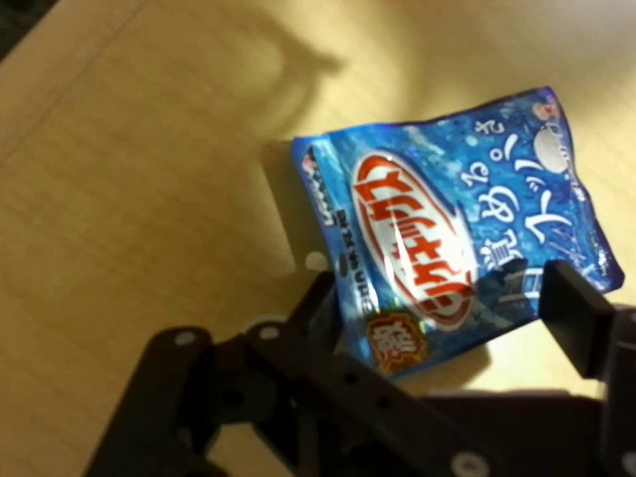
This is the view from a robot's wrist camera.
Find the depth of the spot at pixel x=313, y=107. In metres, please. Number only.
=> 0.169
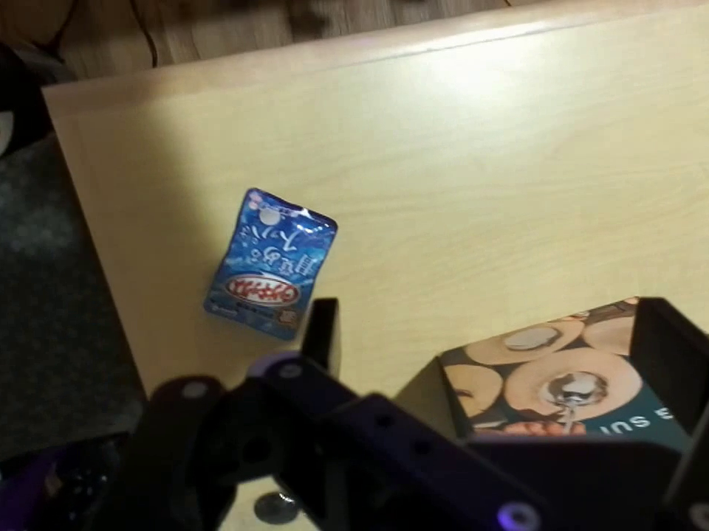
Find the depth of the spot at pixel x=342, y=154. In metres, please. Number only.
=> 0.468
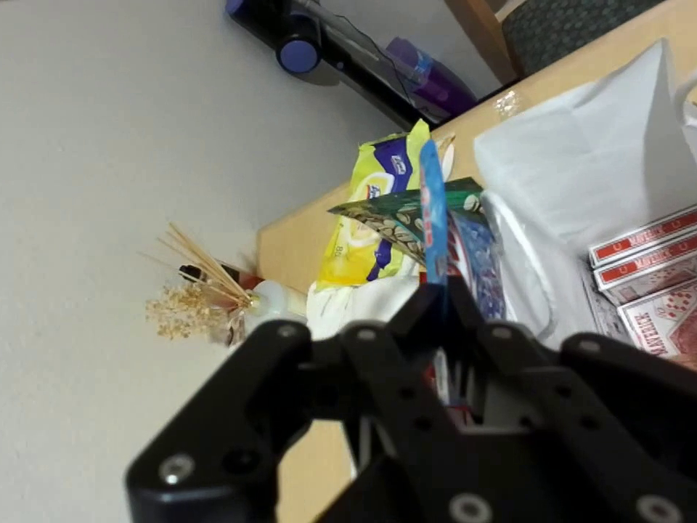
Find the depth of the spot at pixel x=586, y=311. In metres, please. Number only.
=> 0.425
